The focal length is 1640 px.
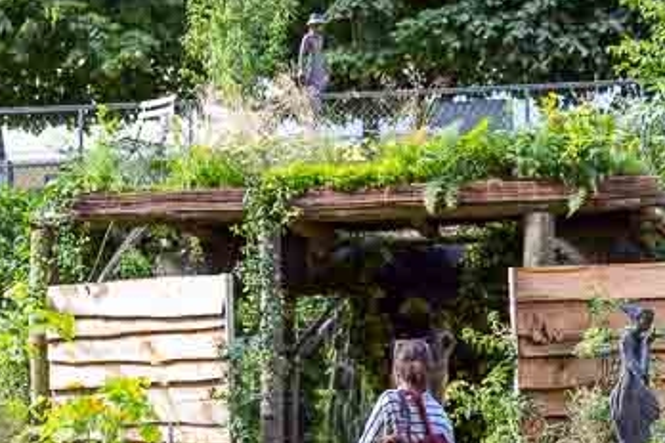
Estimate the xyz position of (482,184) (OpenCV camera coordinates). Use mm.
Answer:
(1024, -255, 11175)

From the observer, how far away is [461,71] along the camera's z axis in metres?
20.8

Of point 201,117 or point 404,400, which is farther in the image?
point 201,117

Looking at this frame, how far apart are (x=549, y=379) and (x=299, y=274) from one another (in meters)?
2.85

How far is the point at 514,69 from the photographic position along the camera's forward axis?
2054 centimetres

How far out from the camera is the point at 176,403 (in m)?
11.6

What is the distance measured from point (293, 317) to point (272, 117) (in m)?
3.03

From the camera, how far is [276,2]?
709 inches

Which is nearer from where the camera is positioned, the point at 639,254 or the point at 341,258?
the point at 639,254

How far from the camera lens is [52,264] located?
40.4ft

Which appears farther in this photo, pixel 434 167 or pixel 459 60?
pixel 459 60

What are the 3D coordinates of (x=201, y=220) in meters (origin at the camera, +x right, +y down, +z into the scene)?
(-0.94, -0.01, 11.91)

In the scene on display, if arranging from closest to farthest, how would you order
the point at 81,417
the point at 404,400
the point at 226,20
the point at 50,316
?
the point at 404,400 → the point at 81,417 → the point at 50,316 → the point at 226,20

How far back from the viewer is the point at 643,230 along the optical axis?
39.3ft

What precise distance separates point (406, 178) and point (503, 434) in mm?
1867

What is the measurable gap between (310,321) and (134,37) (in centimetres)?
606

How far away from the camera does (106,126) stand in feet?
42.0

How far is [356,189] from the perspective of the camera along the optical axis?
11.4 meters

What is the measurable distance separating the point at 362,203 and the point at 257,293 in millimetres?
1051

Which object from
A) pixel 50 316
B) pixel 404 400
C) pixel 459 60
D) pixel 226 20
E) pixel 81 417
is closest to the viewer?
pixel 404 400

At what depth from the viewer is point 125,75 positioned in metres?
21.0

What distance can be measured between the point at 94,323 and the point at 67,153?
457 centimetres

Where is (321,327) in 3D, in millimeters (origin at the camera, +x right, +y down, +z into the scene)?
(-94, 947, 14626)
